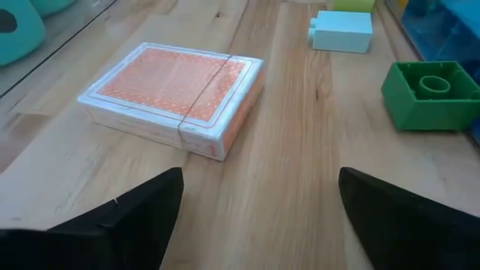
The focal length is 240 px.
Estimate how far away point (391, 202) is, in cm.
7.4
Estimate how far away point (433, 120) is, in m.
0.110
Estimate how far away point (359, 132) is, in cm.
11.8
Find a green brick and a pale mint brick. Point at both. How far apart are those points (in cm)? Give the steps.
Green brick: pixel (430, 94), depth ~ 11.0 cm
Pale mint brick: pixel (341, 30), depth ~ 15.3 cm
Offset in the image plane ~ 5.4 cm
Depth offset = 15.3 - 11.0 = 4.3 cm
Total distance = sqrt(offset in the image plane**2 + depth offset**2) = sqrt(5.4**2 + 4.3**2) = 6.9 cm
